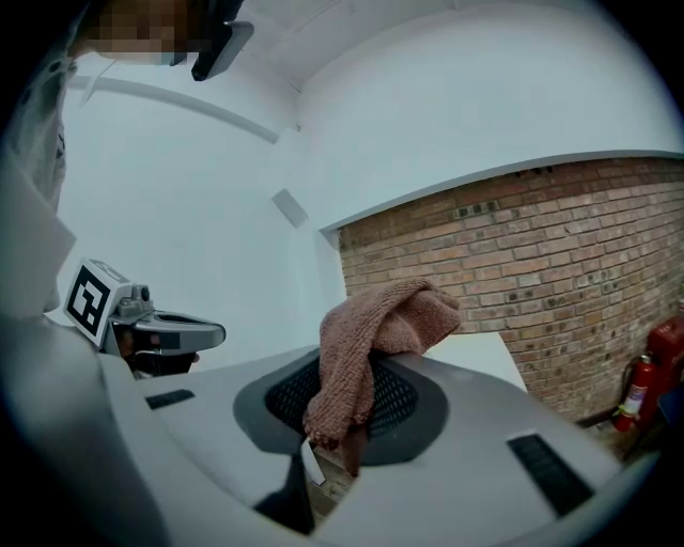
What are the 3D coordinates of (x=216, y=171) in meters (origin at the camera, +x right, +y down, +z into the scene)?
(-0.687, -0.529, 0.658)

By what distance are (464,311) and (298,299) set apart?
0.884 metres

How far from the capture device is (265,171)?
0.901 meters

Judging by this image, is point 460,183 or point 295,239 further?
point 295,239

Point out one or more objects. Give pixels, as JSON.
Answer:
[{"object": "cloth", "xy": [373, 331]}, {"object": "brick wall", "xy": [556, 268]}]

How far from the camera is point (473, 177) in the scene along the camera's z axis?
52.6cm

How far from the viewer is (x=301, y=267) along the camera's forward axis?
0.984m

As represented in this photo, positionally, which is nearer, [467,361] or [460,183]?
[467,361]

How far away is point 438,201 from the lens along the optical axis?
2.319 feet

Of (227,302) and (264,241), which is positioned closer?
(227,302)

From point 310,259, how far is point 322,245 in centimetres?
11.7

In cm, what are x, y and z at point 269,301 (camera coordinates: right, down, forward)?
(-39.0, 16.9, 79.8)

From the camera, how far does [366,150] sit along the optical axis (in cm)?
76.0

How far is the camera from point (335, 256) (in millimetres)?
1047

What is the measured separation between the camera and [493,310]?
567mm

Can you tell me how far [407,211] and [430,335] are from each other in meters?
0.842

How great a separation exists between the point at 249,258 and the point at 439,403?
35.01 inches

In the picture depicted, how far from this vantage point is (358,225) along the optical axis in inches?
38.65
